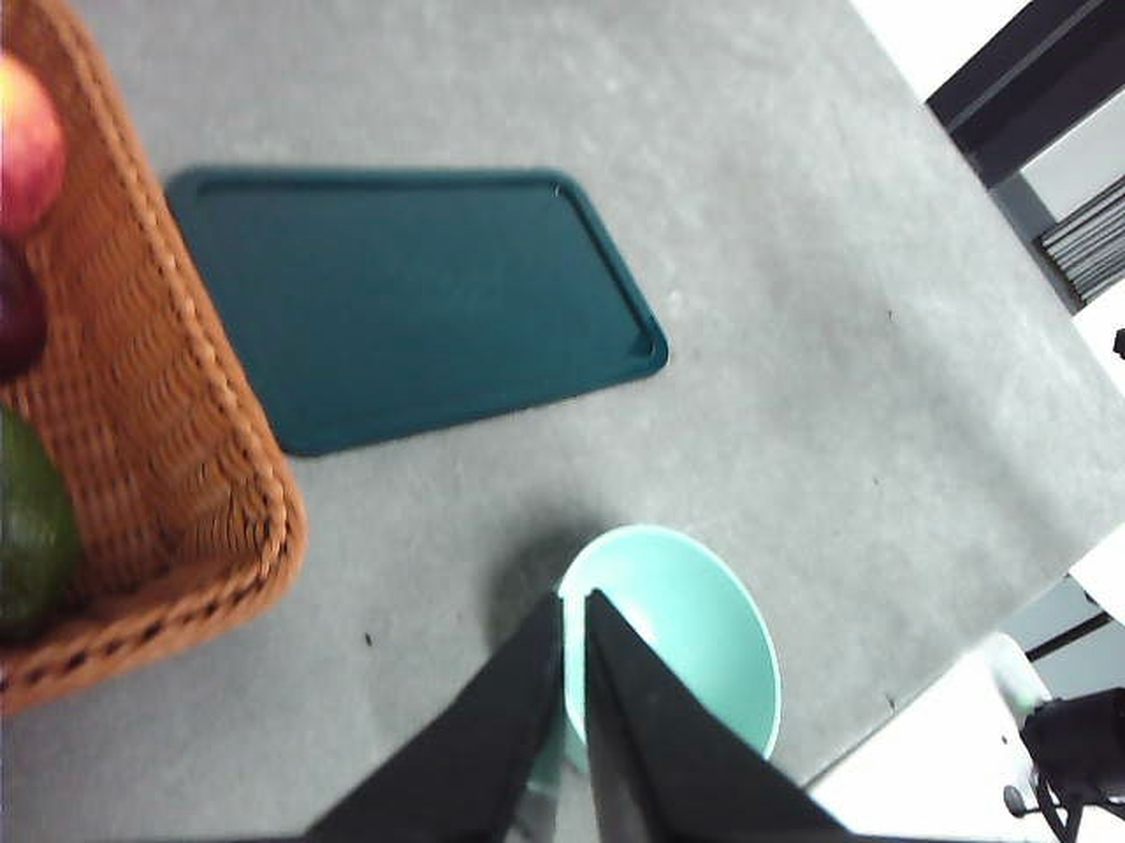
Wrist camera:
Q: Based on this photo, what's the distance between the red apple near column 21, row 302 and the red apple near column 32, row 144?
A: About 6.4 centimeters.
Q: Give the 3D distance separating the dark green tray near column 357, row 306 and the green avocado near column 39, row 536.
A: About 19.3 centimeters.
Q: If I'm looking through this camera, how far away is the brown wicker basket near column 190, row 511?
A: About 29.9 centimeters.
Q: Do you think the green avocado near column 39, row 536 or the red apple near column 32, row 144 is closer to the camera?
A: The green avocado.
